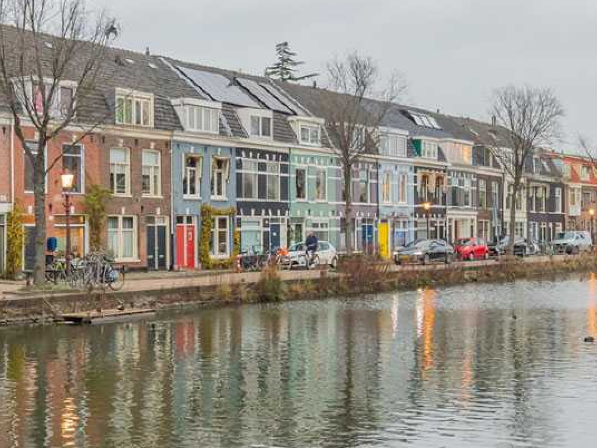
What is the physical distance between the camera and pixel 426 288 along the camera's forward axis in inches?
1990

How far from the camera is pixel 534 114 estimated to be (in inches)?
3090

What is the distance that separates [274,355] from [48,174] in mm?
25437

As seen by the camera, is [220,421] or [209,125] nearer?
[220,421]

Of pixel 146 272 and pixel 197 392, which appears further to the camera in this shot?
pixel 146 272

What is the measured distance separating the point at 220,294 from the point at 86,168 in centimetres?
1290

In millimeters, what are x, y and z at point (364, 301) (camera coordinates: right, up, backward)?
(2692, -3143, -43470)

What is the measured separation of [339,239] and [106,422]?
172 feet

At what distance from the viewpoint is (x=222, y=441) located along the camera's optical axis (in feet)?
53.7

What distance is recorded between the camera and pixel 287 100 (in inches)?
2672

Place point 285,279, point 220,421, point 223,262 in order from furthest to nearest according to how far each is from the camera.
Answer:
1. point 223,262
2. point 285,279
3. point 220,421

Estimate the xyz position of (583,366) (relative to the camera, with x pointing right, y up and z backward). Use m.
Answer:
(6.35, -3.19, -23.52)

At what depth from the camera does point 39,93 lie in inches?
1702

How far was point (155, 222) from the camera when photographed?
2138 inches

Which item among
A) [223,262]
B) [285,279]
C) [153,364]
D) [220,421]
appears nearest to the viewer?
[220,421]

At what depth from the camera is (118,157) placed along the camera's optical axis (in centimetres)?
5232

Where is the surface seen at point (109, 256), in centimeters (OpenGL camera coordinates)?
(-833, -141, -4805)

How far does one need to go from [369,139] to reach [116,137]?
703 inches

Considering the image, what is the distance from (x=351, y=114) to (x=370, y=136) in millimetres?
3778

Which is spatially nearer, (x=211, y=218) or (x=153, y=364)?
(x=153, y=364)

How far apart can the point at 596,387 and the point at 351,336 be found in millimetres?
10647

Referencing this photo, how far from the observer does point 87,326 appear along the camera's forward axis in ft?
111

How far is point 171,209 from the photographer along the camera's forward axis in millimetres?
55143
